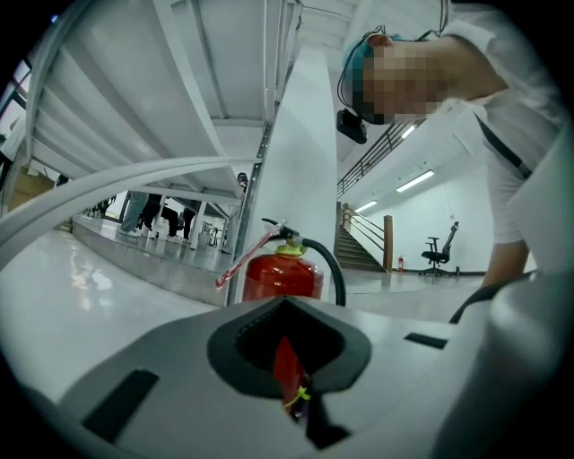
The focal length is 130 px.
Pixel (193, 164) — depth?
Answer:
5.0 inches
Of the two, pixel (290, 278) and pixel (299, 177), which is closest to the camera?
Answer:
pixel (290, 278)
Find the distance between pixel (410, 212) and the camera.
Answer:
120.9 inches
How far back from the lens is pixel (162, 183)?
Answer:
17.1 inches
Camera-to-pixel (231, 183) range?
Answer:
14.3 inches
